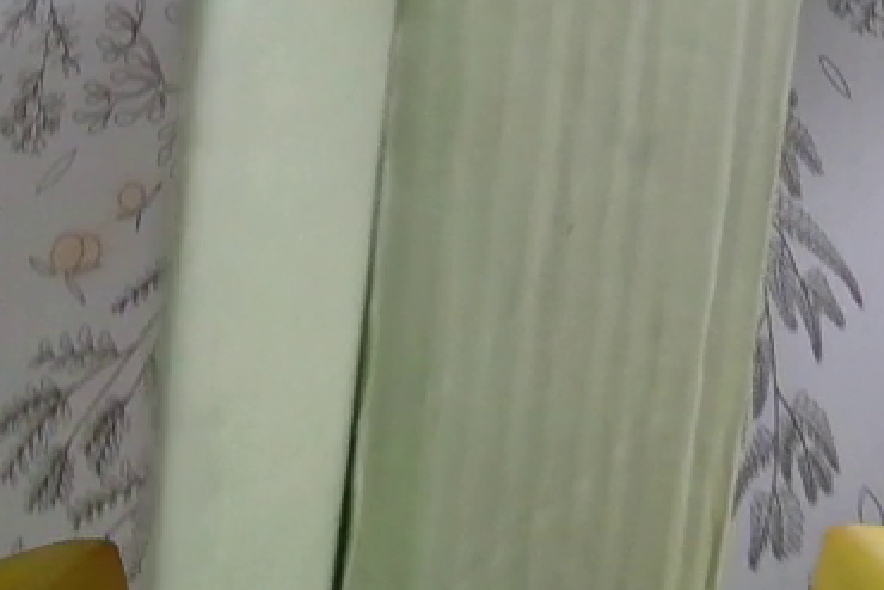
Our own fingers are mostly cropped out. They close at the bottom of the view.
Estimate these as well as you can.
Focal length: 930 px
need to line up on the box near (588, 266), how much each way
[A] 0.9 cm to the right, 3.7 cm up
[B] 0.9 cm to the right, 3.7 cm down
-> [A] 0.9 cm to the right, 3.7 cm up
